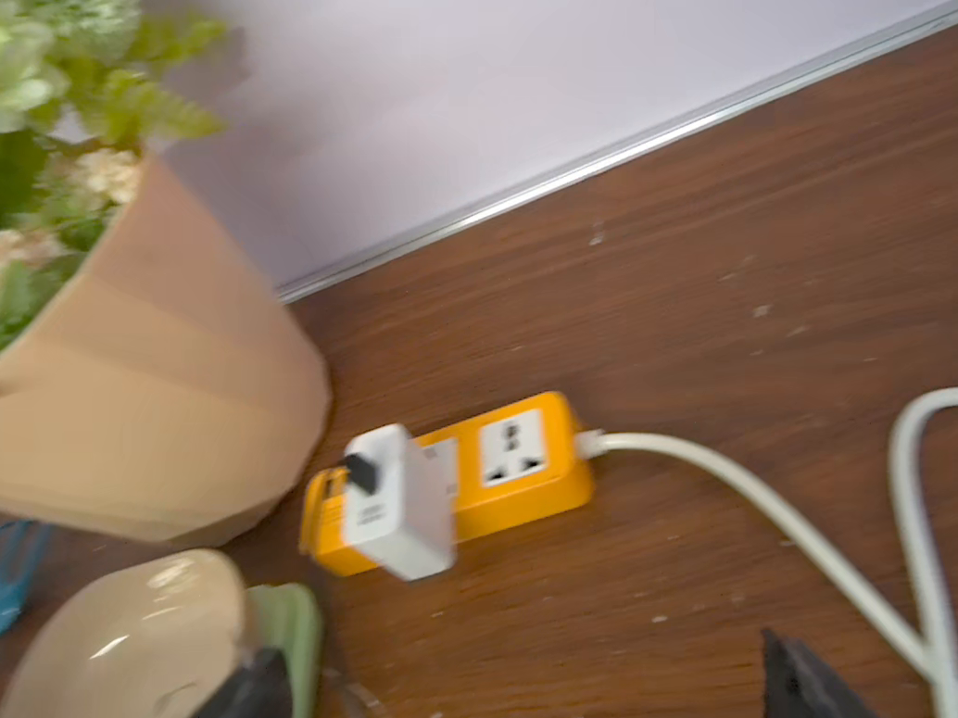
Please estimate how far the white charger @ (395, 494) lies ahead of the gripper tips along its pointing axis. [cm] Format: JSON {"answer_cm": 15.1}
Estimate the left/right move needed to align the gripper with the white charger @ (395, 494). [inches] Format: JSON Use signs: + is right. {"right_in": -2.0}
